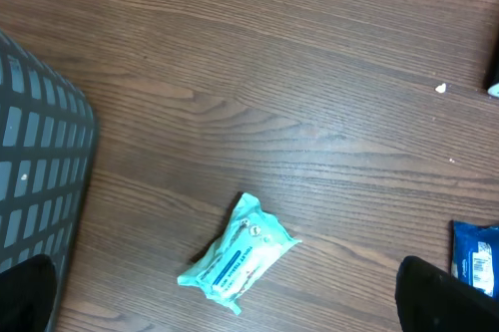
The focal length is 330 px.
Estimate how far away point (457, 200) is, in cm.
38.1
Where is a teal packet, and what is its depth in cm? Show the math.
Location: (254, 241)
Opposite edges: (208, 298), (272, 215)
Size in the image = sqrt((272 - 208)**2 + (298 - 215)**2) = 105 px
True size ~ 11.6 cm
Distance from the camera = focal length * true size / size in the image = 330 * 11.6 / 105 = 36.5 cm
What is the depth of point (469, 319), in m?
0.07
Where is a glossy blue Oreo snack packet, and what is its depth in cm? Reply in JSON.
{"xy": [481, 262], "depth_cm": 34.8}
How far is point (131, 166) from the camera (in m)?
0.40
